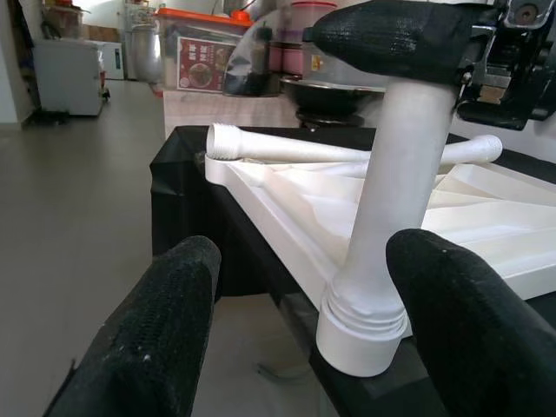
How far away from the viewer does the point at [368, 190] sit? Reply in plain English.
From the lens, the point at [368, 190] is about 191 millimeters away.
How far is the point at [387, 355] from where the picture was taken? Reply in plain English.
The point at [387, 355] appears at a camera distance of 214 millimeters.
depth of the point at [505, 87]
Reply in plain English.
The depth of the point at [505, 87] is 137 millimeters.
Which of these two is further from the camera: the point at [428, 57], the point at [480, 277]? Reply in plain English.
Given the point at [428, 57] and the point at [480, 277], the farther one from the lens is the point at [428, 57].
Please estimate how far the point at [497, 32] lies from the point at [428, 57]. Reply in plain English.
The Euclidean distance from the point at [497, 32] to the point at [428, 57] measures 25 millimeters.
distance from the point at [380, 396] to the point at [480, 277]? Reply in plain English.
The estimated distance from the point at [480, 277] to the point at [380, 396] is 173 millimeters.
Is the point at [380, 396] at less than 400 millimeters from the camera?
yes
